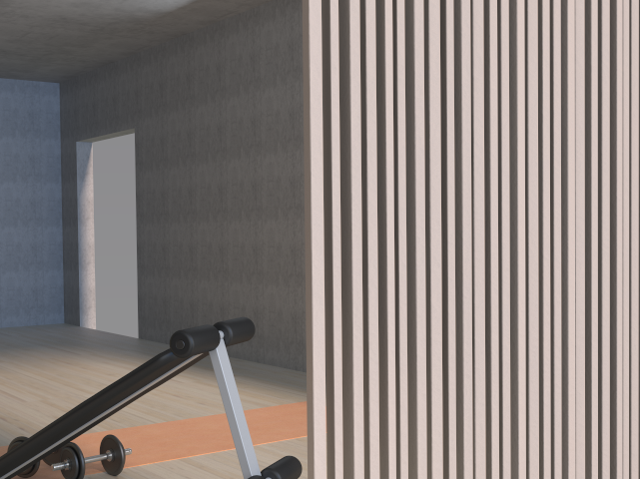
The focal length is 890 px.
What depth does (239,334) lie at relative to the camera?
281 cm

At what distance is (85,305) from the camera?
31.8ft

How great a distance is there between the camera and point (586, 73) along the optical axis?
58.4 inches

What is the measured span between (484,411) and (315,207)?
43 centimetres

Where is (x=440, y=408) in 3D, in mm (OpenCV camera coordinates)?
(168, 237, 1254)

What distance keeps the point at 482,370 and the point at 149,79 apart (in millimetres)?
7396

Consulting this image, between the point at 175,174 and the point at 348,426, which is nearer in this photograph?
the point at 348,426

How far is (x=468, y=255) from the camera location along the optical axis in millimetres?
1290

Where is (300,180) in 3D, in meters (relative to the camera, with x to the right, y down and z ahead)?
(-0.15, -0.43, 6.46)

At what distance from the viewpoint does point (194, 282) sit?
7674 millimetres

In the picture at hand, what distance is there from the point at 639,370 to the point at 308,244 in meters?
0.75

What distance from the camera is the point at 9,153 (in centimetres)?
962

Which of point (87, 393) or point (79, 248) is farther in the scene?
point (79, 248)

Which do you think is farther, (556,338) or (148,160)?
(148,160)

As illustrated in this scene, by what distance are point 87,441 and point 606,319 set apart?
334cm

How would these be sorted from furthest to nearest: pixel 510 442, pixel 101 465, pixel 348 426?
pixel 101 465
pixel 510 442
pixel 348 426

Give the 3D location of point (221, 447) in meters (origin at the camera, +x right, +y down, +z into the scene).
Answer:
(-0.47, 0.99, 4.19)

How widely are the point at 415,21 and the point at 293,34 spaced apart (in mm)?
5416

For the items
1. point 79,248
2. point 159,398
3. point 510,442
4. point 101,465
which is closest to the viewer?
point 510,442

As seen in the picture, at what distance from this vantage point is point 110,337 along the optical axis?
860cm

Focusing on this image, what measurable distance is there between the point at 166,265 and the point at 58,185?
8.63 feet

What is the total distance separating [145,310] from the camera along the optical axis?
27.6ft

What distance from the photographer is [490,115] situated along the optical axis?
1321mm
